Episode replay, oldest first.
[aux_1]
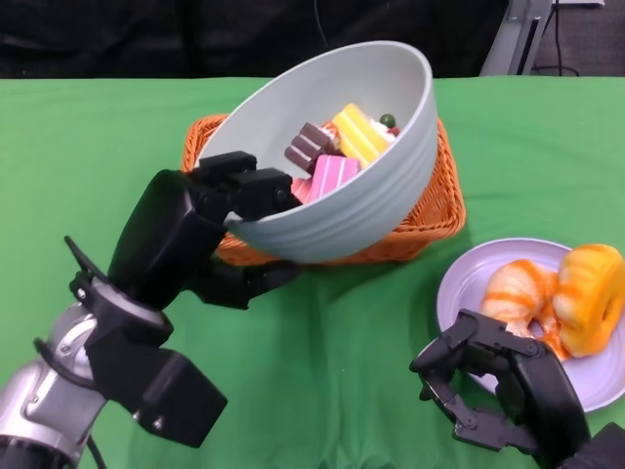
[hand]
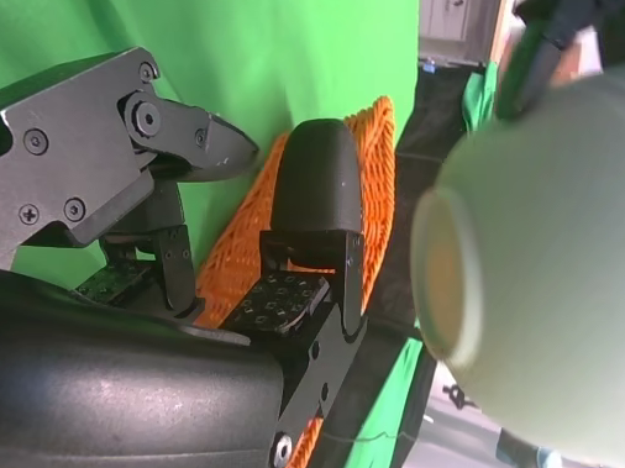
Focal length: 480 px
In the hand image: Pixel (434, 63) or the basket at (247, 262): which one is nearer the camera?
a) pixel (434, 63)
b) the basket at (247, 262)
b
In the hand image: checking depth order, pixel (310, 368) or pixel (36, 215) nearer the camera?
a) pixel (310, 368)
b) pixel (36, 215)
b
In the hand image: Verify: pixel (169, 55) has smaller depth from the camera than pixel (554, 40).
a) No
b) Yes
a
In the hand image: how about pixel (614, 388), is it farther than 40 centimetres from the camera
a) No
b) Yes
a
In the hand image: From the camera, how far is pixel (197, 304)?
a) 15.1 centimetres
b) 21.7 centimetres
a
